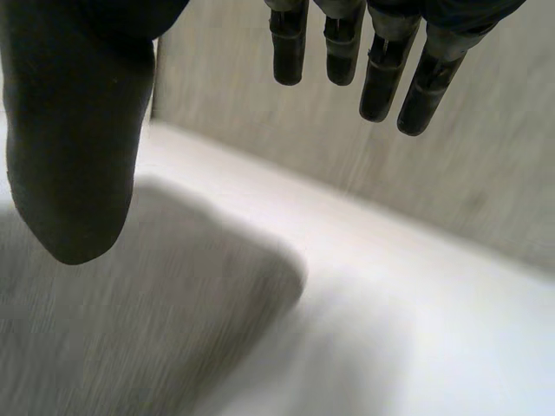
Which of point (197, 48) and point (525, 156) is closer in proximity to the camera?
point (525, 156)

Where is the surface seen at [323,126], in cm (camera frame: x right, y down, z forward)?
(9.4, -15.3, 66.3)

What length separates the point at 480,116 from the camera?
521mm

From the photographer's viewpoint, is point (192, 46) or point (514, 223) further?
point (192, 46)

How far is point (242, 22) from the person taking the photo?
28.16 inches

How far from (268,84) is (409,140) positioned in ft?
1.015

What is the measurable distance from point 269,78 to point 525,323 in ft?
1.944

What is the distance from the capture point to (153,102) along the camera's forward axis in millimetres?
902

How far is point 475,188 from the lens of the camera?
54.3cm

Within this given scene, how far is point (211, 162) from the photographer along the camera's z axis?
67.2cm

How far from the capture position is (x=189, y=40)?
31.59 inches

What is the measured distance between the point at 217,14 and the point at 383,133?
0.456 m

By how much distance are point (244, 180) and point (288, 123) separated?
173mm

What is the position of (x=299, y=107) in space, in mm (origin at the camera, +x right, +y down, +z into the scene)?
(50, -194, 683)

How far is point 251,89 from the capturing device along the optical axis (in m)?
0.736

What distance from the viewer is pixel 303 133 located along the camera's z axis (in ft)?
2.262

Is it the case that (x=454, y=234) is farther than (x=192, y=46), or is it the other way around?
(x=192, y=46)

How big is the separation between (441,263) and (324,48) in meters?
0.428

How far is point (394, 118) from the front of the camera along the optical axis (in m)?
0.591

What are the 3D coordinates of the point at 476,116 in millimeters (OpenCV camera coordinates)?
(312, -137, 524)

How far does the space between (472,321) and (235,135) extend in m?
0.587
